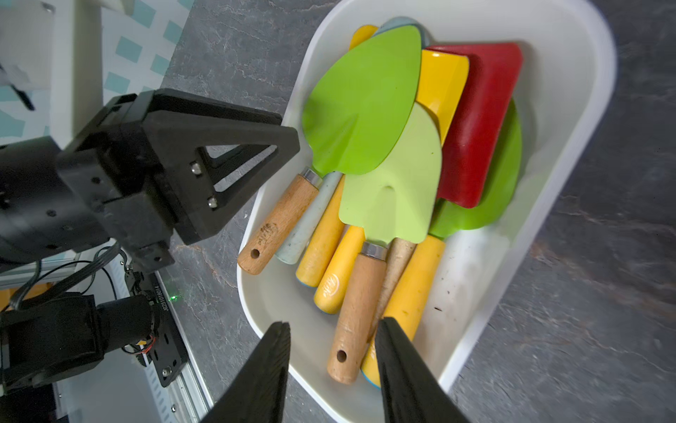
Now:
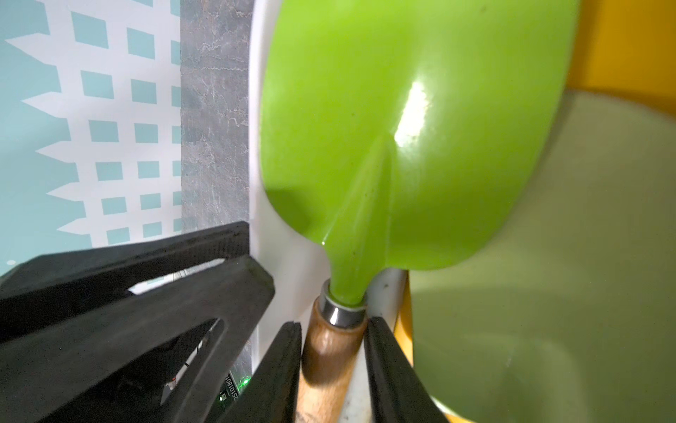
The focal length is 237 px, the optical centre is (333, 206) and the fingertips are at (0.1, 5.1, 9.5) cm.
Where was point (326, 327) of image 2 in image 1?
[304, 181]
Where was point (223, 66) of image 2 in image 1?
[243, 30]
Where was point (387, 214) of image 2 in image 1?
[346, 145]
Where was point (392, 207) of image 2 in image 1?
[350, 143]
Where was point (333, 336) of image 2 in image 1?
[305, 186]
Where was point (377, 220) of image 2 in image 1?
[342, 145]
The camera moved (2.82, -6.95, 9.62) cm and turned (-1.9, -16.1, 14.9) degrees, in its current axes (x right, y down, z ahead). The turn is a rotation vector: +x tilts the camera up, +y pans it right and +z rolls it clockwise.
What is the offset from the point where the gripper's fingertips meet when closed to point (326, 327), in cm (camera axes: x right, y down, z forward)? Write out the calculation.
In image 1: (304, 181)
Lens distortion: small
Without the rotation = (304, 181) rotated by (1.9, 16.1, -14.9) degrees = (364, 173)
Disparity in y = 173 - 327 = -154 px
Pixels from centre = 173 - 206 = -33 px
Depth = (focal length * move down - pixels from centre * move ahead) / disparity = (237 * (-6.95) - (-33) * 9.62) / (-154) = (-1647.15 - (-317.46)) / (-154) = -1329.69 / (-154) = 8.6 cm
Right of the camera: about -0.2 cm
Down from the camera: about 4.1 cm
Offset = (right, down, depth) - fingertips = (-0.2, 4.1, 8.6) - (0.1, 5.1, 9.5) = (-0.3, -1.0, -0.9) cm
If I closed now, would that point be between the fingertips? maybe
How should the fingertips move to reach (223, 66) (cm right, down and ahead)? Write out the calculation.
In image 1: (243, 30)
Lens distortion: small, but non-square pixels can throw off triangulation
Depth: about 23.7 cm
Right of the camera: about -11.0 cm
Down from the camera: about -13.1 cm
Offset = (right, down, depth) - fingertips = (-11.0, -13.1, 23.7) - (0.1, 5.1, 9.5) = (-11.1, -18.2, 14.2) cm
If I closed now, would that point be between the fingertips? no
